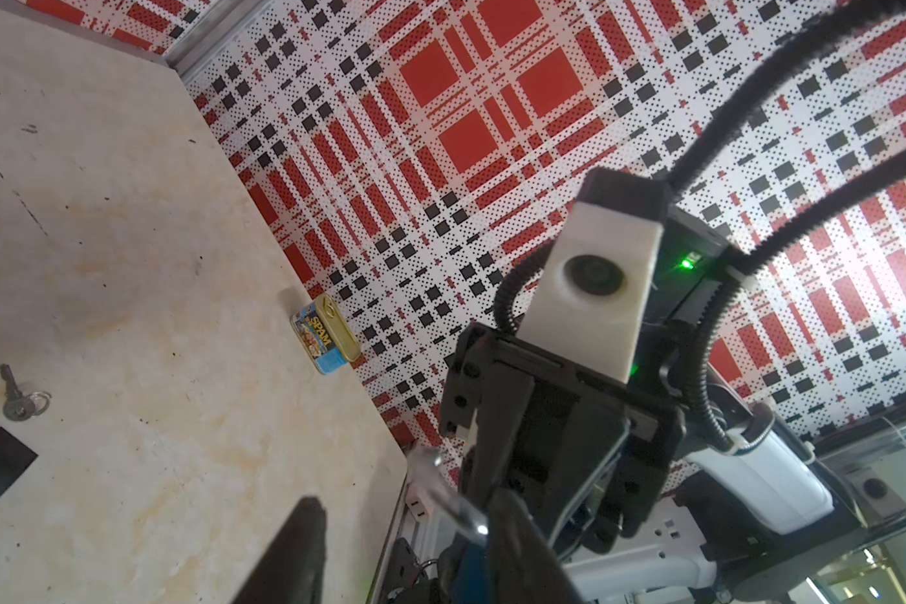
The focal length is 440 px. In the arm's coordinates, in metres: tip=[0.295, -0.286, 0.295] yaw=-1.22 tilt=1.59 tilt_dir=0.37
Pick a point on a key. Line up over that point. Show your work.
Key: at (14, 400)
Where the gripper would land: below the image
Error right in the image ≈ -0.066 m
Error up in the image ≈ 0.169 m
Image right, in the arm's axes = (cos(yaw), sin(yaw)) = (cos(-1.22), sin(-1.22)) = (0.344, -0.939)
Image up, in the arm's axes = (-sin(yaw), cos(yaw)) = (0.939, 0.344)
Move = error right × image right + error up × image up = -0.066 × (0.344, -0.939) + 0.169 × (0.939, 0.344) = (0.136, 0.120) m
Target = tip + move = (0.295, -0.286) + (0.136, 0.120) = (0.431, -0.166) m
Distance to move = √(0.136² + 0.120²) = 0.181 m
Lined up before the move (within 0.02 m)? 0.181 ≥ 0.02, so no
